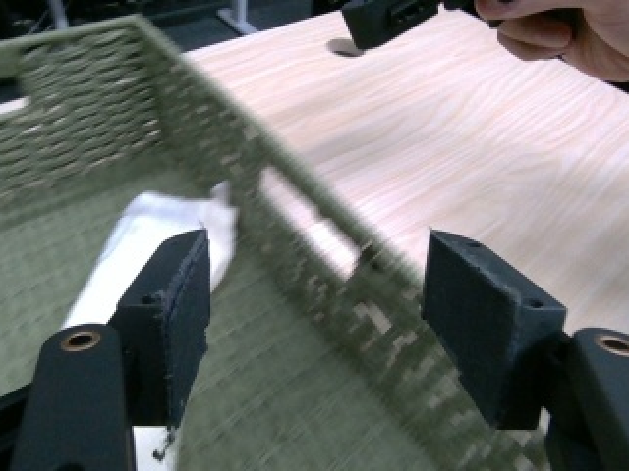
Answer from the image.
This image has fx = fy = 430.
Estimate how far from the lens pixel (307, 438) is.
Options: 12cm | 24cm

24cm

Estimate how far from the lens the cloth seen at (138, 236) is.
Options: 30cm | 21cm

30cm

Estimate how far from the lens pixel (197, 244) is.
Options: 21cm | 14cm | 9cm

9cm

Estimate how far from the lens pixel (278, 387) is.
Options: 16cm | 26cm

26cm

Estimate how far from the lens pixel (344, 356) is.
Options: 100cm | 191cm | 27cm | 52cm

27cm

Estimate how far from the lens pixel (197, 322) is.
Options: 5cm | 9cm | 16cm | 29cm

9cm

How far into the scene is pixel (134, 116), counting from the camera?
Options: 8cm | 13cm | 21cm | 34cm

34cm

